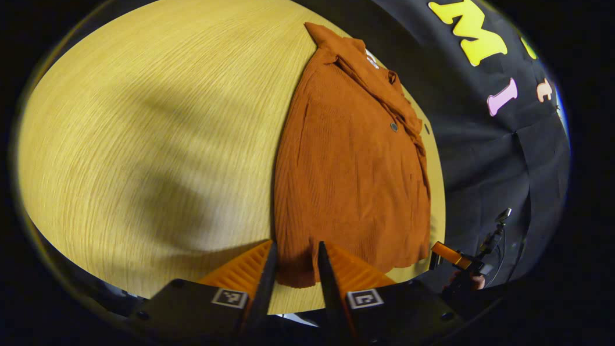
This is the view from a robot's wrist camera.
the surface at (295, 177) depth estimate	14.7 centimetres.
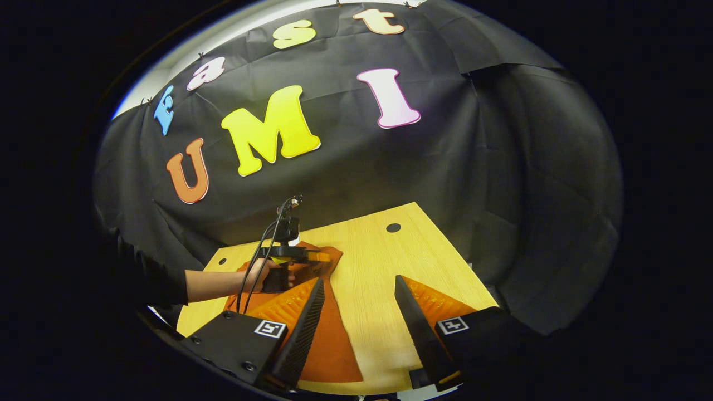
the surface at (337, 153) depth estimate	63.3 centimetres.
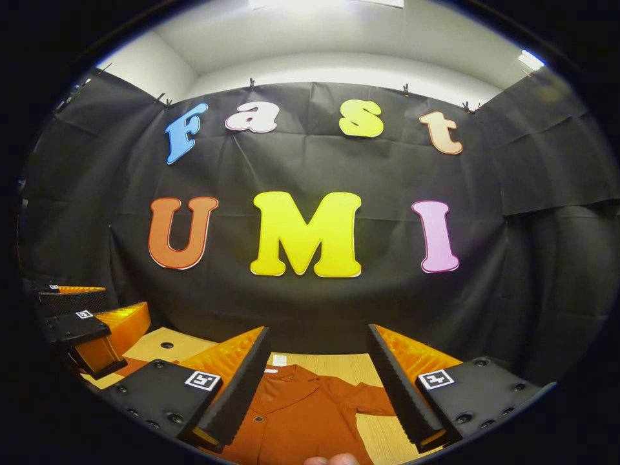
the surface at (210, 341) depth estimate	63.8 centimetres.
